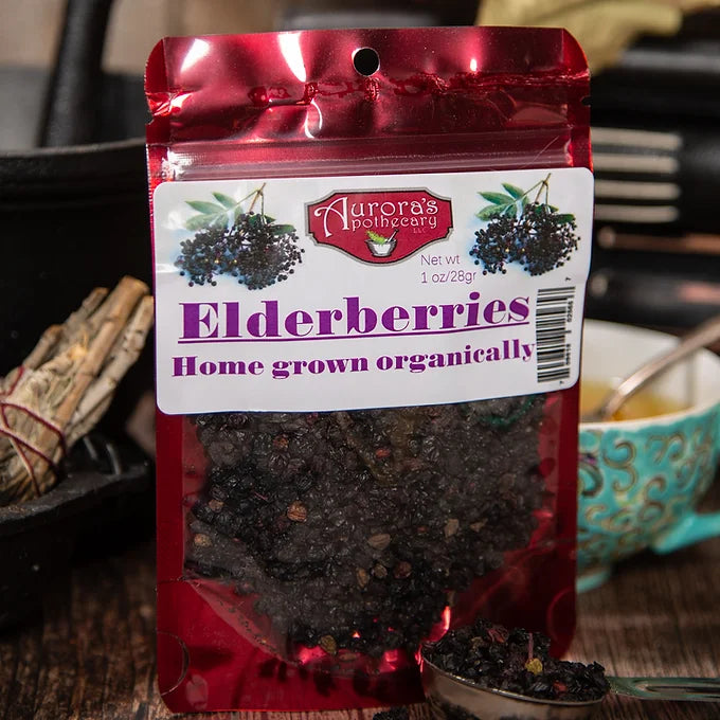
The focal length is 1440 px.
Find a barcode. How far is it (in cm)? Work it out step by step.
Position in the image: (553, 333)
Edges: (551, 380), (555, 288)
Apparent span = sqrt((555 - 551)^2 + (380 - 288)^2) = 92 px
Actual span ≈ 2.3 cm
Depth = focal length * actual span / apparent span = 1440 * 2.3 / 92 = 36.0 cm
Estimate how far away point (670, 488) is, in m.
0.394
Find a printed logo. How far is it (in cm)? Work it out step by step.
Position in the image: (380, 222)
Edges: (307, 225), (451, 220)
Apparent span = sqrt((451 - 307)^2 + (225 - 220)^2) = 144 px
Actual span ≈ 3.4 cm
Depth = focal length * actual span / apparent span = 1440 * 3.4 / 144 = 34.0 cm
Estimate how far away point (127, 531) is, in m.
0.425
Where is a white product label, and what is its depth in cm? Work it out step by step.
Position in the image: (370, 289)
Edges: (157, 305), (586, 273)
Apparent span = sqrt((586 - 157)^2 + (305 - 273)^2) = 430 px
Actual span ≈ 10.1 cm
Depth = focal length * actual span / apparent span = 1440 * 10.1 / 430 = 33.8 cm
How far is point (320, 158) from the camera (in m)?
0.337
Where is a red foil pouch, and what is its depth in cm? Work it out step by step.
Position in the image: (363, 351)
Edges: (326, 705), (395, 33)
Apparent span = sqrt((395 - 326)^2 + (705 - 33)^2) = 676 px
Actual span ≈ 16.1 cm
Depth = focal length * actual span / apparent span = 1440 * 16.1 / 676 = 34.3 cm
